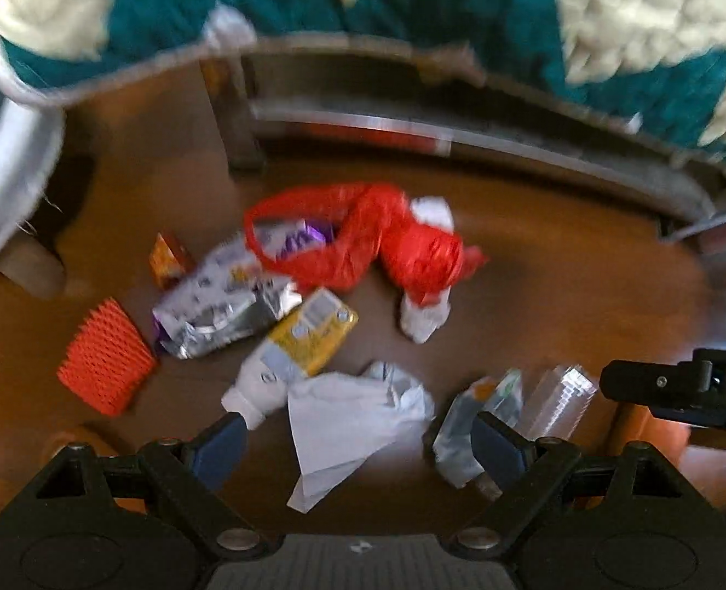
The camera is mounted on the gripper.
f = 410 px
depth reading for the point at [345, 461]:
31.9 cm
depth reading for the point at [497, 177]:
45.3 cm
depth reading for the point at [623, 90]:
19.9 cm
